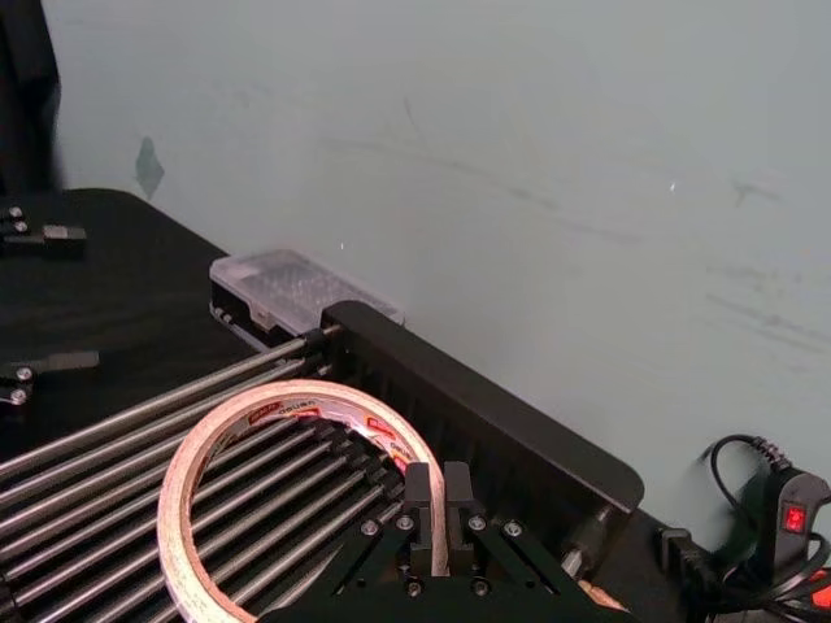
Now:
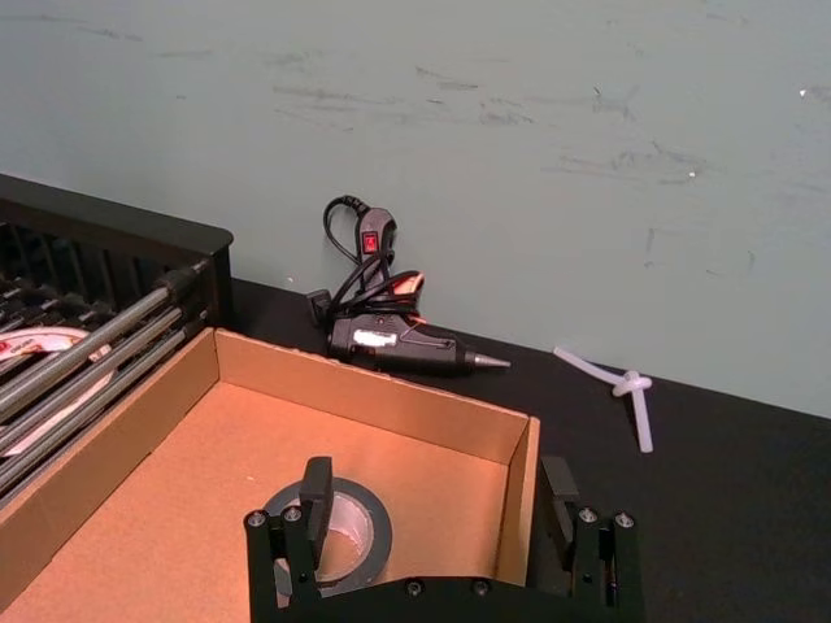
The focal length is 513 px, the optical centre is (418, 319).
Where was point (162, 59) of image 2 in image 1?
[573, 231]
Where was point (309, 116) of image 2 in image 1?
[744, 337]
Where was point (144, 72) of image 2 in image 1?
[544, 237]
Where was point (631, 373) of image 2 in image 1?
out of view
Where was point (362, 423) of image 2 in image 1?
out of view
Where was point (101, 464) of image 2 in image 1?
out of view
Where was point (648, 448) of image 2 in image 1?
out of view
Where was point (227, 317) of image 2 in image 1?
[598, 564]
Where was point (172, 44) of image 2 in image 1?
[591, 221]
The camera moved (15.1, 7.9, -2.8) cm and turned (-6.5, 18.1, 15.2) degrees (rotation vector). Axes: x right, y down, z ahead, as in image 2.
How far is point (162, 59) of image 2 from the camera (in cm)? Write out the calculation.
Same point in image 1: (573, 231)
Lens distortion: small
Without the rotation = (573, 231) rotated by (6.5, -18.1, -15.2) degrees = (374, 158)
Shift in x = 374 - 162 = 212 px
Pixels from centre = 374 - 418 = -44 px
Depth = (focal length × move right - pixels from centre × move ahead) / shift = (513 × 15.1 - (-44) × (-2.8)) / 212 = (7746.3 - 123.2) / 212 = 7623.1 / 212 = 36.0 cm
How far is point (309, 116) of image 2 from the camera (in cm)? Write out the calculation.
Same point in image 1: (744, 337)
Lens distortion: small
Without the rotation = (744, 337) rotated by (6.5, -18.1, -15.2) degrees = (540, 224)
Shift in x = 540 - 309 = 231 px
Pixels from centre = 540 - 418 = 122 px
Depth = (focal length × move right - pixels from centre × move ahead) / shift = (513 × 15.1 - 122 × (-2.8)) / 231 = (7746.3 - (-341.6)) / 231 = 8087.9 / 231 = 35.0 cm
